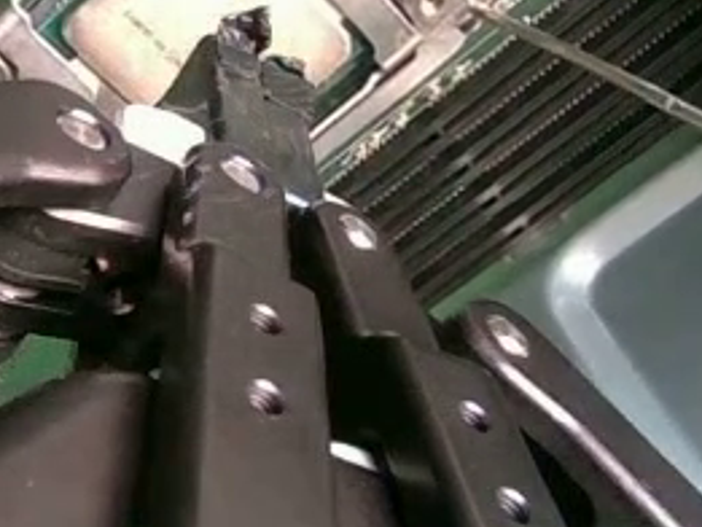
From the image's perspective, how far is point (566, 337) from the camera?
228 mm

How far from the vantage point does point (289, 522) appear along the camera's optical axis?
2.93 inches

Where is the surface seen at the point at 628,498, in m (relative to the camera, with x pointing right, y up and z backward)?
(0.026, -0.022, -0.111)

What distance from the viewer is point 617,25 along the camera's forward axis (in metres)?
0.21

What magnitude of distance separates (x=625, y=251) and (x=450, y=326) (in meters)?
0.12

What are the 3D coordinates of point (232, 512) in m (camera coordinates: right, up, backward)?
(-0.008, -0.016, -0.072)

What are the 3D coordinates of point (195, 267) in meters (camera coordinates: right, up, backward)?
(-0.015, 0.000, -0.100)

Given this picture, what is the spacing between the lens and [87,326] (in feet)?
0.38

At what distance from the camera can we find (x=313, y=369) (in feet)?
0.31

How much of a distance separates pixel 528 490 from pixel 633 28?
14.1cm

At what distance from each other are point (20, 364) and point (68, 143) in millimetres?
136

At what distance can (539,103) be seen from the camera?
0.711 ft

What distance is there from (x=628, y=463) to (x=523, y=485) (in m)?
0.02

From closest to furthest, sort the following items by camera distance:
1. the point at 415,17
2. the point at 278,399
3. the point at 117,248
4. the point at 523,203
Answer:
the point at 278,399, the point at 117,248, the point at 415,17, the point at 523,203

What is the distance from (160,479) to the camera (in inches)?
2.96

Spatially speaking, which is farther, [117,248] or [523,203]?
[523,203]

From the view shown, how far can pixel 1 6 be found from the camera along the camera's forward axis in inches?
7.11

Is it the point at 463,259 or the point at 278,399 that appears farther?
the point at 463,259

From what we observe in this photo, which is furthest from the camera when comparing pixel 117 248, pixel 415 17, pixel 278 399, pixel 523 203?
pixel 523 203

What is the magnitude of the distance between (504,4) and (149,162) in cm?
10.5

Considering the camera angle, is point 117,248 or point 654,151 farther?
point 654,151

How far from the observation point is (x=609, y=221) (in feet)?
0.79

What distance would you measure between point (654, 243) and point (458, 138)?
0.05m
